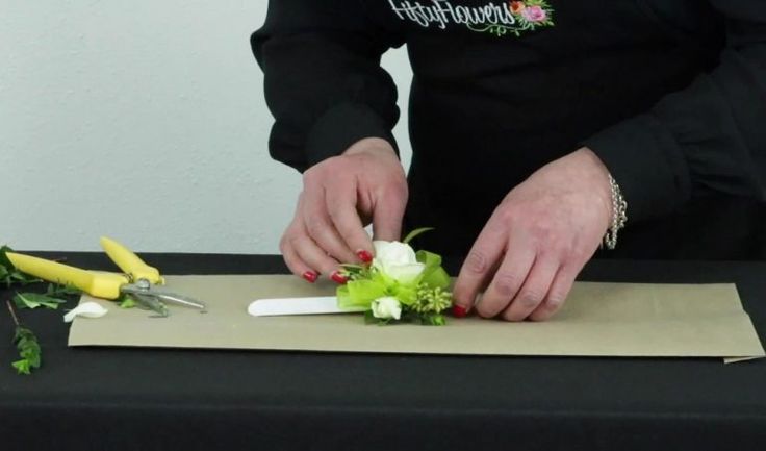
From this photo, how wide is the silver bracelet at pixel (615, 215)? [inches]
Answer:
0.5in
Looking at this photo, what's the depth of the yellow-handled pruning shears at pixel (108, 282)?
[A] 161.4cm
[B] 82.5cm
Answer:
[A] 161.4cm
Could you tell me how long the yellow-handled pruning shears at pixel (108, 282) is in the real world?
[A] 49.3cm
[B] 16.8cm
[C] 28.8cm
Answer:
[B] 16.8cm
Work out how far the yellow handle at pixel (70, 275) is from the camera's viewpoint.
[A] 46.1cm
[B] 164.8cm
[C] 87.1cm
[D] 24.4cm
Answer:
[B] 164.8cm
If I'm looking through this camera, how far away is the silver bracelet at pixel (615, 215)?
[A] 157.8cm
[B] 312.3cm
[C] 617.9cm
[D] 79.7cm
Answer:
[A] 157.8cm
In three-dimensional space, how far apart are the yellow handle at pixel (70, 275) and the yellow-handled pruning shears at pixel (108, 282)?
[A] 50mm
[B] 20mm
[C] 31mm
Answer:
[A] 50mm
